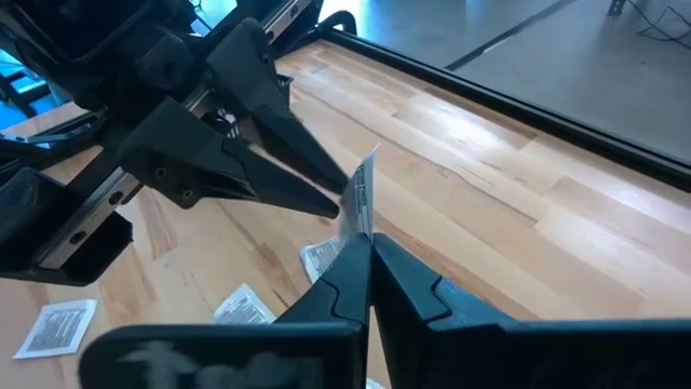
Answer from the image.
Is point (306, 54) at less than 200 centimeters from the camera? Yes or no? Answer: yes
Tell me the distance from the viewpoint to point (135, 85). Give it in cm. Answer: 13.9 centimeters
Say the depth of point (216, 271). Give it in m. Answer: 0.345 meters
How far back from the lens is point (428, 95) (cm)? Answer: 50.7 centimeters
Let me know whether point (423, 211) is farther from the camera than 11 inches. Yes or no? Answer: yes
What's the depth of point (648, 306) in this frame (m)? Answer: 0.272 meters
